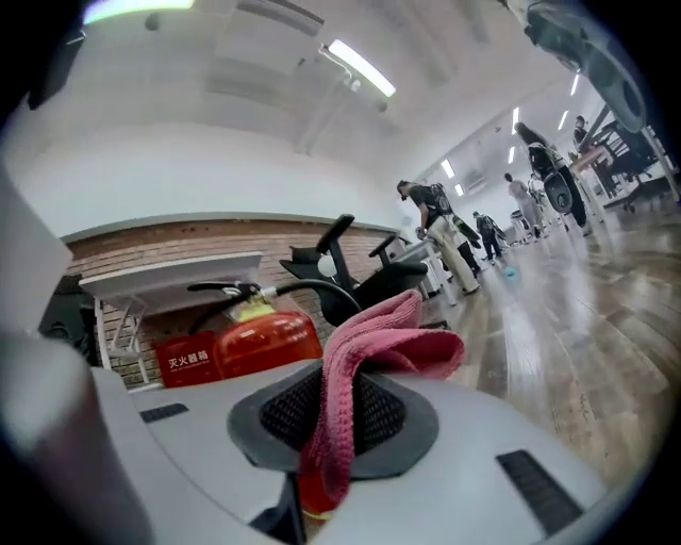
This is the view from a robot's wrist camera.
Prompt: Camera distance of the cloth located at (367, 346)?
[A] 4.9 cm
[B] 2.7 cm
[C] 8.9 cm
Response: C

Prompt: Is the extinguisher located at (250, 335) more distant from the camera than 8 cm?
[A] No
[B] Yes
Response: B

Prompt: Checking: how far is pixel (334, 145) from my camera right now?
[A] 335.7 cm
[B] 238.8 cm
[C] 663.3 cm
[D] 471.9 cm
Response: B

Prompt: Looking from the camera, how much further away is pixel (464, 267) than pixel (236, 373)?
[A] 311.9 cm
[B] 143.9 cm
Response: B

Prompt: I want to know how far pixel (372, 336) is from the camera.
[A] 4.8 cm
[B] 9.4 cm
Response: B

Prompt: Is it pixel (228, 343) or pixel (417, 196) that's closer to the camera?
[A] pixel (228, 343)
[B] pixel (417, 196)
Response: A

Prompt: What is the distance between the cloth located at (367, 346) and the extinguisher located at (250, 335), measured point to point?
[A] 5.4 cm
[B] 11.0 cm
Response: B

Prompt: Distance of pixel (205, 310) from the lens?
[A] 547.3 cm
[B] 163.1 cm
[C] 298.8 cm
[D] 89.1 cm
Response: D

